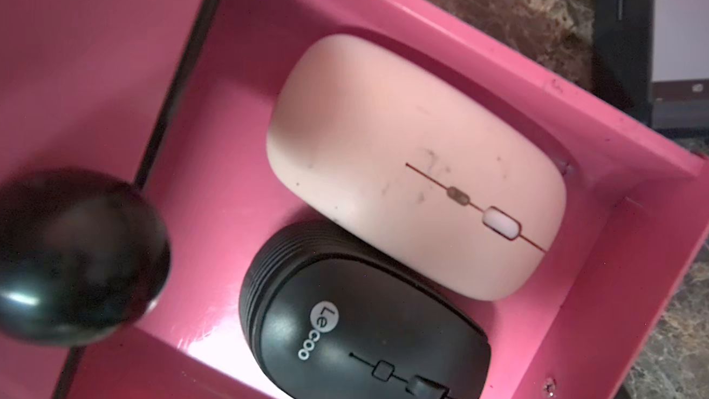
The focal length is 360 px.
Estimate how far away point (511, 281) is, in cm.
13.2
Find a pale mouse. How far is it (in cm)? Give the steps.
Position in the image: (383, 146)
Edge pixels: (285, 84), (545, 251)
Span in pixels = √((545 - 285)² + (251 - 84)²) = 309 px
Real span ≈ 10.8 cm
Distance from the camera = focal length · real span / span in pixels = 360 · 10.8 / 309 = 12.6 cm
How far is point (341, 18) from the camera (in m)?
0.131
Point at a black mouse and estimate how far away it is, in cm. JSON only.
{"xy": [358, 339], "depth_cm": 12.8}
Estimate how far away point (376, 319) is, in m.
0.129
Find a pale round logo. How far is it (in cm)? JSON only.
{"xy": [326, 312], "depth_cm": 12.7}
